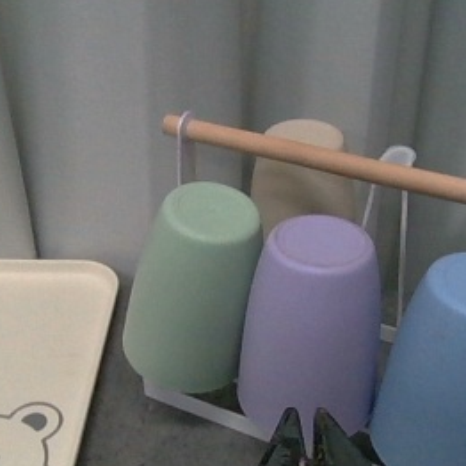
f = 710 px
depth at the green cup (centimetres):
39
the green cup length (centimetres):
12
